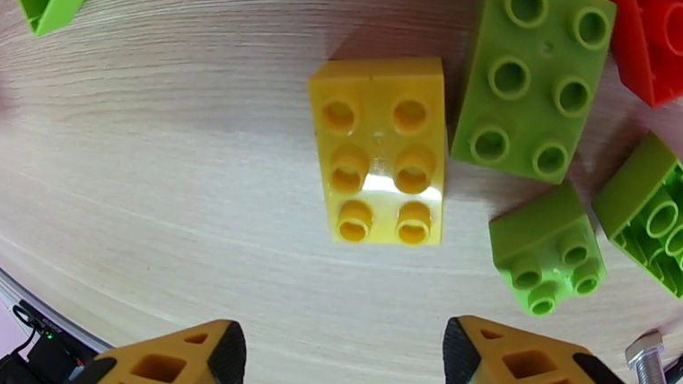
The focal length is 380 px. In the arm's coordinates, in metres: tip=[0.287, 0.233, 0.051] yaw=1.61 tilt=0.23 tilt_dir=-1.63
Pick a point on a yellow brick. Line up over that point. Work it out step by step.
Yellow brick: pixel (379, 149)
Spot straight below the gripper: (374, 239)
Gap right in the image: about 0.003 m
Gap up in the image: about 0.044 m
Image right, in the arm's axes = (cos(yaw), sin(yaw)) = (cos(1.61), sin(1.61)) = (-0.039, 0.999)
Image up, in the arm's axes = (-sin(yaw), cos(yaw)) = (-0.999, -0.039)
Move = gap right * image right + gap up * image up = 0.003 * (-0.039, 0.999) + 0.044 * (-0.999, -0.039) = (-0.044, 0.001) m
Goal = tip + move = (0.287, 0.233) + (-0.044, 0.001) = (0.243, 0.234) m
Length of the move = sqrt((-0.044)^2 + 0.001^2) = 0.044 m
Lined up already (within 0.02 m)? 0.044 >= 0.02, so no
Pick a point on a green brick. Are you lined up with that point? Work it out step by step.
Green brick: pixel (532, 74)
Spot straight below the gripper: (374, 239)
Gap right in the image: about 0.037 m
Gap up in the image: about 0.066 m
Image right, in the arm's axes = (cos(yaw), sin(yaw)) = (cos(1.61), sin(1.61)) = (-0.039, 0.999)
Image up, in the arm's axes = (-sin(yaw), cos(yaw)) = (-0.999, -0.039)
Move = gap right * image right + gap up * image up = 0.037 * (-0.039, 0.999) + 0.066 * (-0.999, -0.039) = (-0.067, 0.034) m
Goal = tip + move = (0.287, 0.233) + (-0.067, 0.034) = (0.220, 0.267) m
Length of the move = sqrt((-0.067)^2 + 0.034^2) = 0.075 m
Lined up (within 0.02 m)? 0.075 >= 0.02, so no
